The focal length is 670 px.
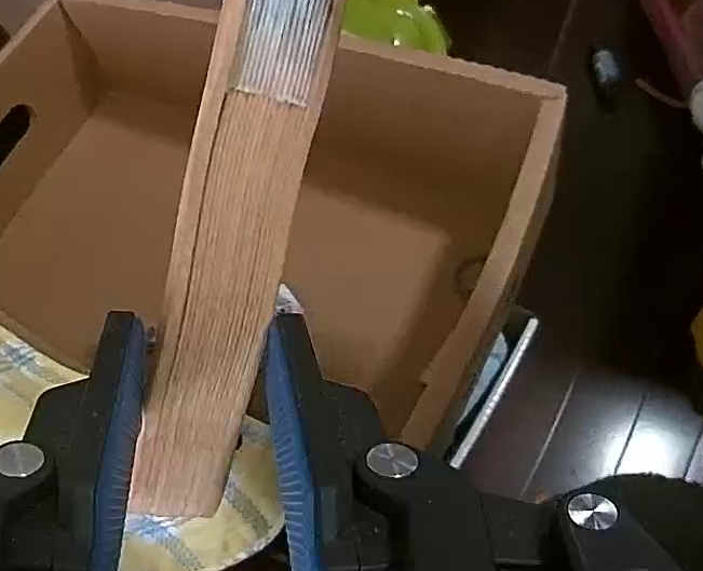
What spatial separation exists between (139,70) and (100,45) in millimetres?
39

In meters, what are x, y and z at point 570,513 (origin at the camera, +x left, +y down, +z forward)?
(-0.029, 0.030, 0.079)

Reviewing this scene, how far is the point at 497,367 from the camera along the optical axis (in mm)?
534

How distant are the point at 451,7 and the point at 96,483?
1.122 metres

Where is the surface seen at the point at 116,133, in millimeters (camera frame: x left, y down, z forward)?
(191, -123, 509)

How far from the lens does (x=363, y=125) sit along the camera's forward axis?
423mm

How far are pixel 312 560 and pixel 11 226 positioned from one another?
49.6 centimetres

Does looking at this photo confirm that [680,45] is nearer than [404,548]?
No

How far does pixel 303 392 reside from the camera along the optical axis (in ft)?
0.334

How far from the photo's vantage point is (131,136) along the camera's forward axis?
505mm

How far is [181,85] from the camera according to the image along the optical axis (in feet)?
1.577

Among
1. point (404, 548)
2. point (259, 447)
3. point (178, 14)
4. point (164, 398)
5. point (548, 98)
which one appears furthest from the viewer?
point (178, 14)

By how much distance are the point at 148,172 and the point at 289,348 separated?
41.2 centimetres

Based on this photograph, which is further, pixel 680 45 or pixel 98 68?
pixel 680 45

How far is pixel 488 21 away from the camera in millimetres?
1039

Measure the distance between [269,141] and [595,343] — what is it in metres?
0.747

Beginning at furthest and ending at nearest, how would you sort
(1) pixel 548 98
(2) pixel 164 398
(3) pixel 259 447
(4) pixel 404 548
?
1. (1) pixel 548 98
2. (3) pixel 259 447
3. (2) pixel 164 398
4. (4) pixel 404 548

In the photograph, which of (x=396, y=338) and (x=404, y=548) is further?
(x=396, y=338)

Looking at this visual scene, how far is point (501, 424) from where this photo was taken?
768 mm

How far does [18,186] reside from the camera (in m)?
0.482

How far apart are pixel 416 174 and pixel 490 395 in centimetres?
18.7

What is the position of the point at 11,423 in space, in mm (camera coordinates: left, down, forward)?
(109, 50, 198)

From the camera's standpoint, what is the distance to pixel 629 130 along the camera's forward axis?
90.6 cm
